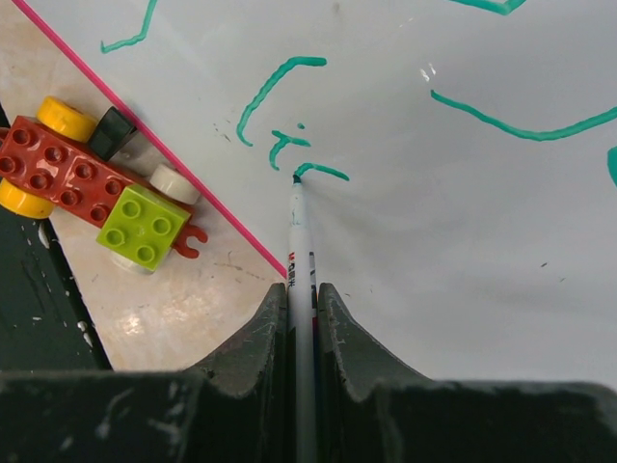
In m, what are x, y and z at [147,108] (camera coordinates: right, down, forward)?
(-0.078, -0.060, 0.204)

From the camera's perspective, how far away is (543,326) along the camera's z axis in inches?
6.59

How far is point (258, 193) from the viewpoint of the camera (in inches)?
8.04

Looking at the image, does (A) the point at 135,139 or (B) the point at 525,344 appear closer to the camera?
(B) the point at 525,344

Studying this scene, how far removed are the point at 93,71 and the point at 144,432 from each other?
0.718 feet

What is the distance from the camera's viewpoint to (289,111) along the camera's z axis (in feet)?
0.53

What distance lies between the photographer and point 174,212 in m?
0.21

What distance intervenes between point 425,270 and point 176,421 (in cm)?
16.2

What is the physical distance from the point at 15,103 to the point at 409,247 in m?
0.22

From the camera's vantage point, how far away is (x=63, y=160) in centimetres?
21.1

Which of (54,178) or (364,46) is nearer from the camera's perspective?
(364,46)

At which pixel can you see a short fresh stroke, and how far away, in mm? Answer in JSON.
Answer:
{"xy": [324, 169], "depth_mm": 173}

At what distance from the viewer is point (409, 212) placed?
165 millimetres

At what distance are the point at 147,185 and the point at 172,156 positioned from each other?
2.3 centimetres

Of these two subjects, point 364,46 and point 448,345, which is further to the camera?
point 448,345

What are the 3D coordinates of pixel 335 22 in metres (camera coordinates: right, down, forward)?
(0.009, -0.066, 0.131)

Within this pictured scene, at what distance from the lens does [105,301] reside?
257 mm

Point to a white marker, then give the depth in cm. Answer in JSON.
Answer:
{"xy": [299, 241], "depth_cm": 15.5}

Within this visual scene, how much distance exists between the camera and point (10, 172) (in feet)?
0.68
